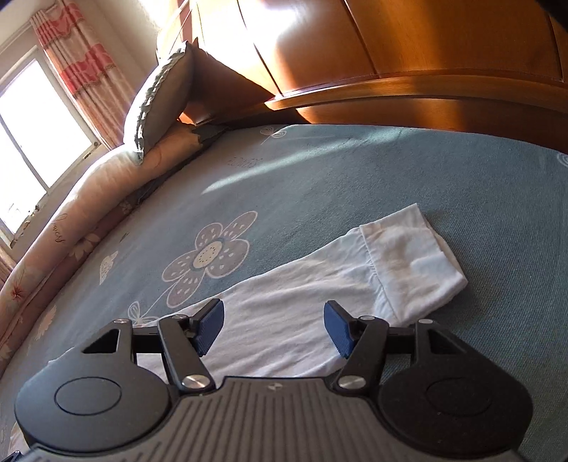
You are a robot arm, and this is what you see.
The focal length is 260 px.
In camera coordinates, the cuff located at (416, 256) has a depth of 15.4 centimetres.
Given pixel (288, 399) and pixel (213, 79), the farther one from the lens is pixel (213, 79).
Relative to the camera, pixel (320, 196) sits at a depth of 28.0 centimetres.
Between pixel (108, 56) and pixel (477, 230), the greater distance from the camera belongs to pixel (108, 56).
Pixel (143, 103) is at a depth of 67.3 centimetres.
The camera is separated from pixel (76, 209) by 68.4 centimetres.
